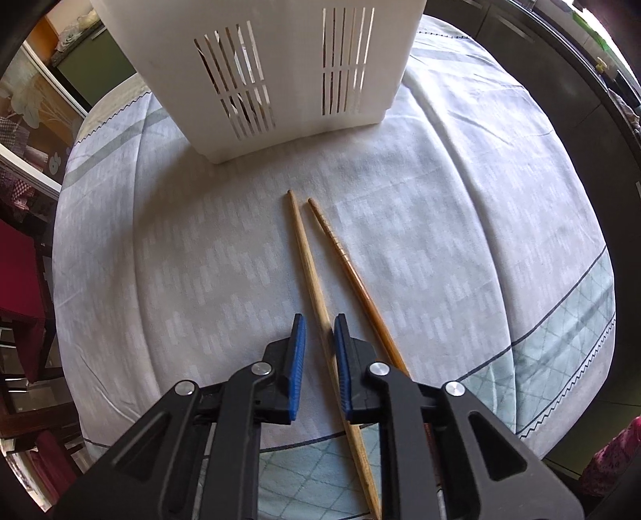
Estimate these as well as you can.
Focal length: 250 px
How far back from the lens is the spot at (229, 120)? 0.114 meters from the camera.
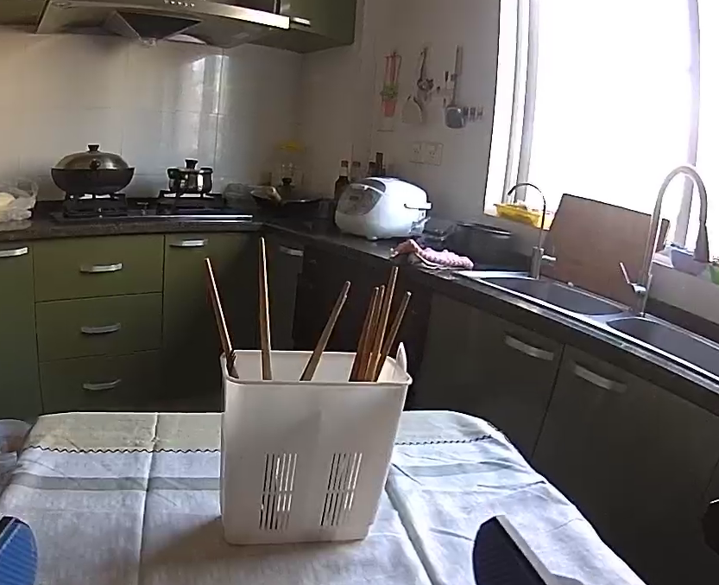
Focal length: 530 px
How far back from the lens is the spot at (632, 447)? 0.916 meters from the camera.
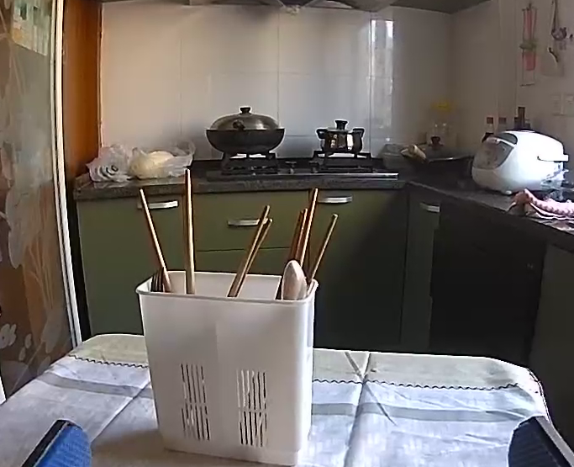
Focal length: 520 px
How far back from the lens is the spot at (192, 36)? 2.247 meters from the camera.
